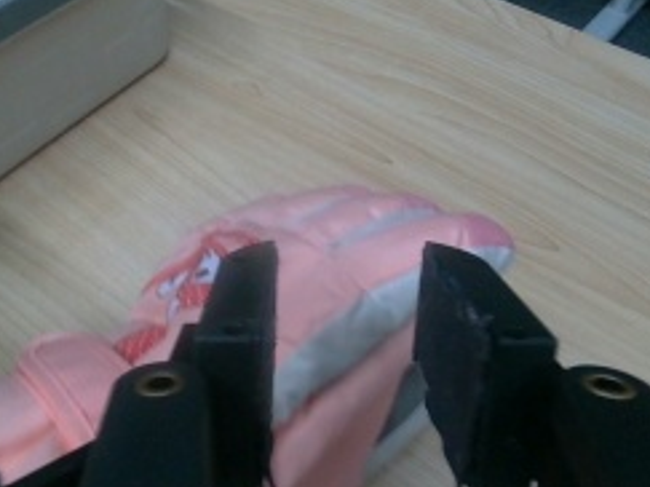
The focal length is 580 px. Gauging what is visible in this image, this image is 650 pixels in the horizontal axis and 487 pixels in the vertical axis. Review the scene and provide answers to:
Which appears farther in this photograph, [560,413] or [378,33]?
[378,33]

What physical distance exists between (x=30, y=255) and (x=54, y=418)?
0.550ft

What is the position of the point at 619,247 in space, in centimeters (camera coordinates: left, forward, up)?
(-14.8, 30.2, -0.2)

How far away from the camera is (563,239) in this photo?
0.994 ft

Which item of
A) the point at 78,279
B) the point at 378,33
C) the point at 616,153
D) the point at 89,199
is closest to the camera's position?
the point at 78,279

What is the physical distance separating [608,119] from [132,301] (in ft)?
0.965

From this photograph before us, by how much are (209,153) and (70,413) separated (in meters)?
0.213

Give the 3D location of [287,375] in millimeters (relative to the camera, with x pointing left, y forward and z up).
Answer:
(10, 149, -34)

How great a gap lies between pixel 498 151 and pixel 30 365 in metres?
0.274

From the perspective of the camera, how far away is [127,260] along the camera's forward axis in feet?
0.906

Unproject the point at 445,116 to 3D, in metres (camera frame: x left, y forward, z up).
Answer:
(-0.071, 0.354, 0.075)

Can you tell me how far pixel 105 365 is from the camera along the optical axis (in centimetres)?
15.0

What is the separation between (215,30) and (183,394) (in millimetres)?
366

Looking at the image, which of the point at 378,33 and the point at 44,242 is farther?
the point at 378,33

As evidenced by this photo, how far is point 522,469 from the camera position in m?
0.081

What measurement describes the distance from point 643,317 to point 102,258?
0.258 m

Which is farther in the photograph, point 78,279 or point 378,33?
point 378,33

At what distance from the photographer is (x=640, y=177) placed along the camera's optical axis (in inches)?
13.10

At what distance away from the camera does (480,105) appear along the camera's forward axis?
362mm

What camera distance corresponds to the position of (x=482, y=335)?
78 millimetres

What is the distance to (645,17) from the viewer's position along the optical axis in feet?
4.969

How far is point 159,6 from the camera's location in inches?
13.16

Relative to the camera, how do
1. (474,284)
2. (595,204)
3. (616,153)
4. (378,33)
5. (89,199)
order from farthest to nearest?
1. (378,33)
2. (616,153)
3. (595,204)
4. (89,199)
5. (474,284)
